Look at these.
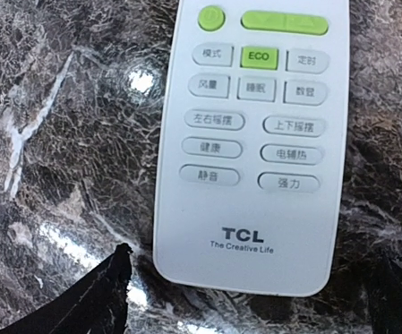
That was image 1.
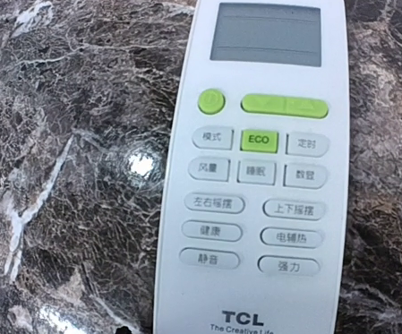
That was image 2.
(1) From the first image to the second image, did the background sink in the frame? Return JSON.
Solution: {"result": "yes"}
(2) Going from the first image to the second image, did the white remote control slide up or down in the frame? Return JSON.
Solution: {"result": "down"}
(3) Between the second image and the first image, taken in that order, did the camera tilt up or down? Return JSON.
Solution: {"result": "down"}
